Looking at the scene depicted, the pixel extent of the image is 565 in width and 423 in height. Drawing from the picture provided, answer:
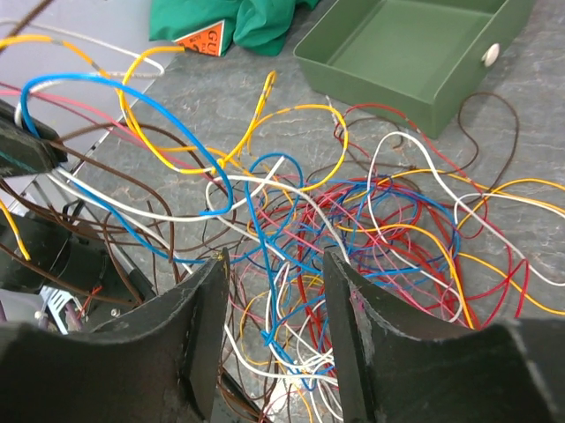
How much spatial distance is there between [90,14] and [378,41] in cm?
48.9

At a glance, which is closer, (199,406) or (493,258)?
(199,406)

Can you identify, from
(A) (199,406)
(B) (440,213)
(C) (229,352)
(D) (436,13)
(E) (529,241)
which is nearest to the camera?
(A) (199,406)

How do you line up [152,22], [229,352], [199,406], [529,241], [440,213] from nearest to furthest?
1. [199,406]
2. [529,241]
3. [440,213]
4. [229,352]
5. [152,22]

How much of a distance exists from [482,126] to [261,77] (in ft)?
1.023

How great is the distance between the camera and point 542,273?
28.0cm

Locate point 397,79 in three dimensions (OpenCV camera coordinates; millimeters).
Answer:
(143, -162, 419)

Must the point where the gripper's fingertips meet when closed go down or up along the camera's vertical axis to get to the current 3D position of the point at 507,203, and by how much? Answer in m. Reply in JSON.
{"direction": "up", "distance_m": 0.029}

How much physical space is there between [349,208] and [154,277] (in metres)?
0.259

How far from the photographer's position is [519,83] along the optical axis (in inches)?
14.07

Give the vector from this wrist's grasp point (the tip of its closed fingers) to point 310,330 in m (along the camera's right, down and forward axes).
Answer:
(0.030, 0.091, 0.179)

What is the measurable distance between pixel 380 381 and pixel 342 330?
0.036 meters

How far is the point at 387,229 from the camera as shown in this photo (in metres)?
0.341

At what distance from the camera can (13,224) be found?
1.159 feet

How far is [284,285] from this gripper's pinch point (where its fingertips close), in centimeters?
21.0

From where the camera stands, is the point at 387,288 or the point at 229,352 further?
the point at 229,352

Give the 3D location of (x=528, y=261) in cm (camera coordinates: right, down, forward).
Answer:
(20.8, 4.1, 28.7)

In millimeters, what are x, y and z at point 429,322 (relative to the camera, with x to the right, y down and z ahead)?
(33, 24, 75)

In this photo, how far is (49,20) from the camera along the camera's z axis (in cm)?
55.6

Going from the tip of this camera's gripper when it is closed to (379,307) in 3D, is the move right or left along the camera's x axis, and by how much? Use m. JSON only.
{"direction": "right", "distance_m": 0.027}

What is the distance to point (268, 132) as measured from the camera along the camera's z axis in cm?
46.6

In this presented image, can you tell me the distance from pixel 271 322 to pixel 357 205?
0.150 m

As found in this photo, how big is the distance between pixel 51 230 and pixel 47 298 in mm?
175

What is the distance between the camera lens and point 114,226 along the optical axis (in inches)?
19.35

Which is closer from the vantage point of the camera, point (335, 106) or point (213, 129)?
point (335, 106)

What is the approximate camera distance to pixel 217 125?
512 millimetres

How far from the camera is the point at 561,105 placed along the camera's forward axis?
331mm
